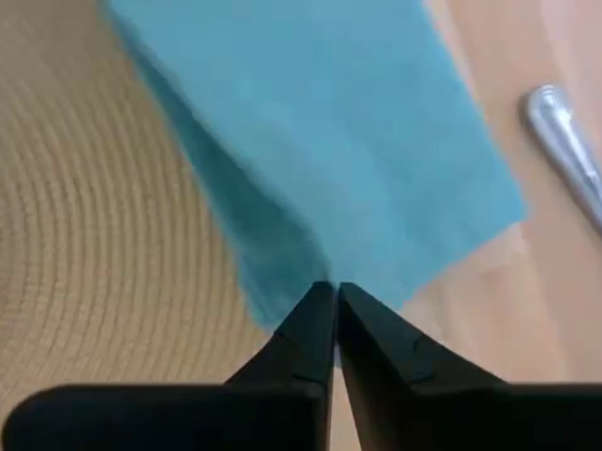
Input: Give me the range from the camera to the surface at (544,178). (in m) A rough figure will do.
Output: Maybe 0.19 meters.
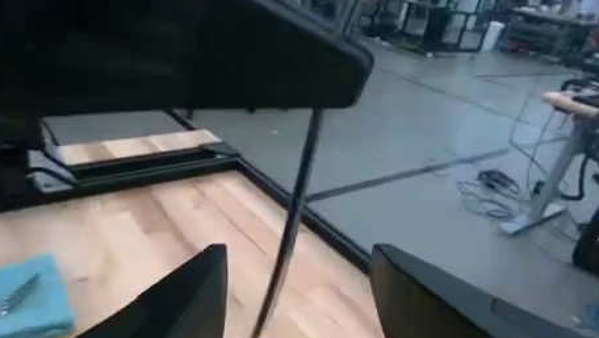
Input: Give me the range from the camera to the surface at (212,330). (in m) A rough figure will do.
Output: Maybe 0.08 meters.
